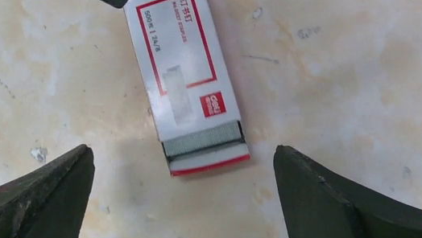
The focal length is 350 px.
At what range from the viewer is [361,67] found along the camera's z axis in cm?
16.4

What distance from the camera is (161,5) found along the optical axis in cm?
15.6

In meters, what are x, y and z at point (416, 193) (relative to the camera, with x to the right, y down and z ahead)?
(0.094, 0.034, 0.164)

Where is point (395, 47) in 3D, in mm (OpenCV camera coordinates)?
(86, -34, 163)

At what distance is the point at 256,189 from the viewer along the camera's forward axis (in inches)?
6.62

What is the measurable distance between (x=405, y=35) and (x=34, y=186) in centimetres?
16.5

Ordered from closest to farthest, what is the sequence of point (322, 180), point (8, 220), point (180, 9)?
point (8, 220) → point (322, 180) → point (180, 9)

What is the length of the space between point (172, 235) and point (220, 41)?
97 mm

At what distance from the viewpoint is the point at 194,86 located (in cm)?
15.7

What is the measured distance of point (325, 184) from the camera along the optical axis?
10.0 centimetres

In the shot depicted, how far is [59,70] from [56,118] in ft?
0.081

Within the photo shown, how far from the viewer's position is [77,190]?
12.6 centimetres

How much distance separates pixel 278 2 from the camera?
0.543 feet

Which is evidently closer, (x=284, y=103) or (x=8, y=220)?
(x=8, y=220)

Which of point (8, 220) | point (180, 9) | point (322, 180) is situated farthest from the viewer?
point (180, 9)

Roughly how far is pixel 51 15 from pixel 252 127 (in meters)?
0.116

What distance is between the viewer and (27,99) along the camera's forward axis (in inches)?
6.83

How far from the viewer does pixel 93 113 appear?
0.563 feet

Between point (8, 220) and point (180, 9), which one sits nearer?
point (8, 220)

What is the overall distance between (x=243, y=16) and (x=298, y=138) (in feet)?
0.210

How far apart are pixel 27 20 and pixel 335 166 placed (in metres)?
0.170

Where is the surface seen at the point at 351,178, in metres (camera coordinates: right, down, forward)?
(0.065, 0.027, 0.166)
